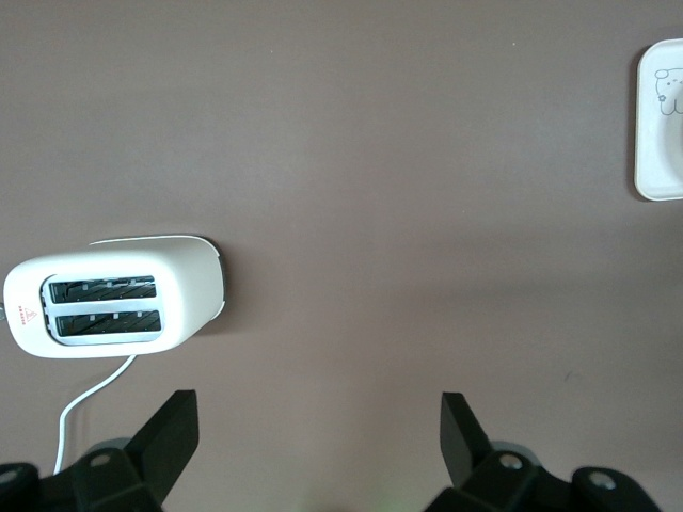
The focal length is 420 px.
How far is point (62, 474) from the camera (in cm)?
10.7
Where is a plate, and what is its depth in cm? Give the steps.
Pixel: (660, 68)
Edge pixels: (658, 43), (658, 200)
Size in pixels = 200 - 43 = 157 px
True size ≈ 21.6 cm
Distance from the camera = focal length * true size / size in pixels = 420 * 21.6 / 157 = 57.8 cm
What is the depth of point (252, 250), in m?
0.631
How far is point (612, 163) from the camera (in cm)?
60.1
